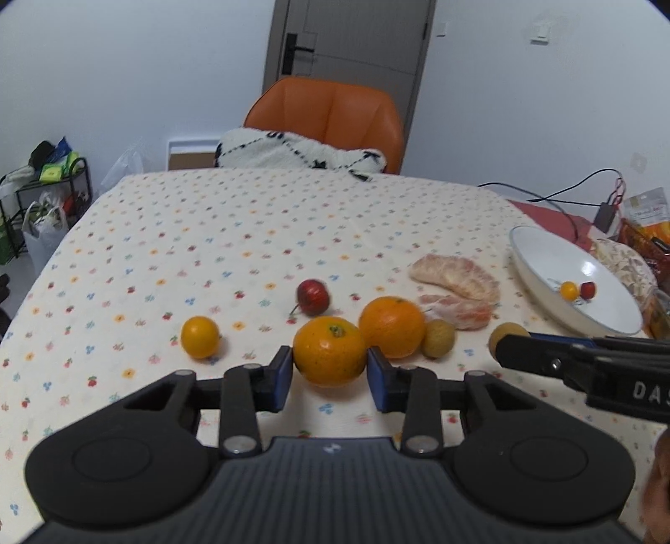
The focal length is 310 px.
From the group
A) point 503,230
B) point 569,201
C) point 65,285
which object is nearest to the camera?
point 65,285

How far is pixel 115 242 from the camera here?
0.256 meters

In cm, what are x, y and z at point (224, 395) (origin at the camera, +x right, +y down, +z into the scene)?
(-3.1, 3.4, 8.3)

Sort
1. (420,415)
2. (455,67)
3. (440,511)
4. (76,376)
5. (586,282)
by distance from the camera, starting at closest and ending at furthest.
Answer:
(440,511) → (420,415) → (76,376) → (586,282) → (455,67)

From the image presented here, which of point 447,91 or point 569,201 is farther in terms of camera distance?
point 447,91

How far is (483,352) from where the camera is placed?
215mm

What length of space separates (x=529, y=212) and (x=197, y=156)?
1472 mm

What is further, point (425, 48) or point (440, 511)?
point (425, 48)

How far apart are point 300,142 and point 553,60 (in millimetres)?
1008

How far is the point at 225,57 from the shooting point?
47.84 inches

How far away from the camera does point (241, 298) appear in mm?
226

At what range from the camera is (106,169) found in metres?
1.343

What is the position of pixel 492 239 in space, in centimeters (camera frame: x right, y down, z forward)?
(22.4, -5.6, 39.1)

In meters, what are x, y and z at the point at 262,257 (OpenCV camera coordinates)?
(-0.062, -0.020, 0.274)

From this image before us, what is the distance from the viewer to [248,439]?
0.062 m

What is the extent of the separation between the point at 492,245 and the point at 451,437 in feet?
0.977

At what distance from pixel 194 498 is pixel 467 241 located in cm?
39.2

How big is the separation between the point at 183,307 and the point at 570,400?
0.310 m

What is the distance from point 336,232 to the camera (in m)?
0.330

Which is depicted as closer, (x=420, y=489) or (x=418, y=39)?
(x=420, y=489)

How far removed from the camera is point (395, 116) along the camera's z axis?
0.830m

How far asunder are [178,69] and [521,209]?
5.313 feet

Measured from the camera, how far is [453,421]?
16.5 centimetres
